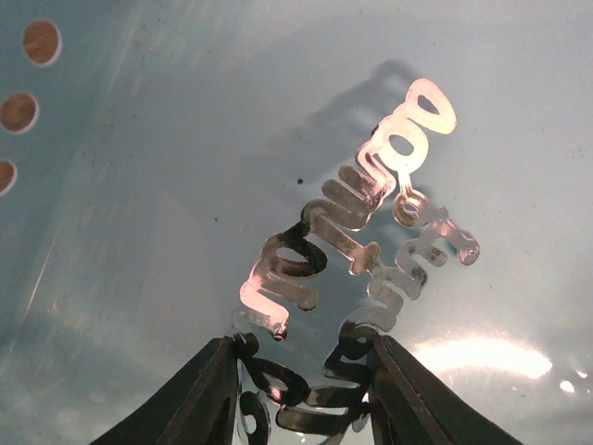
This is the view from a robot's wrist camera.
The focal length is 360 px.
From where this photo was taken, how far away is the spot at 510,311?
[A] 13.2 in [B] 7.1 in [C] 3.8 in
C

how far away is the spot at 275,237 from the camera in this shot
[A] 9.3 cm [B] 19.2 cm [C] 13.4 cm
A

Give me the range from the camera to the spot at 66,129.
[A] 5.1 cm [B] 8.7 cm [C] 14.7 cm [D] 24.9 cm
B

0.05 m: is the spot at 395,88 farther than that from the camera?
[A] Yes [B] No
A

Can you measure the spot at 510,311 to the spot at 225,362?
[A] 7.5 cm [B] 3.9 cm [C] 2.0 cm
A

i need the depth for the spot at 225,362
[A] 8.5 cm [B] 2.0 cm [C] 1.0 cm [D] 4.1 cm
A

